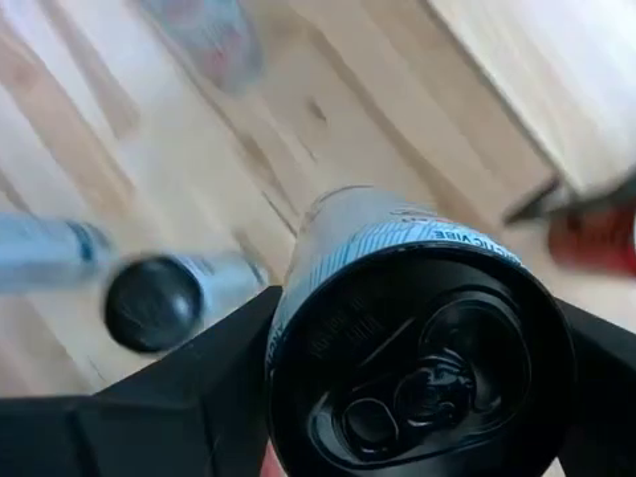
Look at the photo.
To slide the black lid at column 154, row 297 horizontally in the image until it touches the black-topped can at column 419, row 366, which way does the black lid at column 154, row 297 move, left or right? -> right
Counting objects from the left edge of the photo, would the black-topped can at column 419, row 366 be counted before the black lid at column 154, row 297? -> no
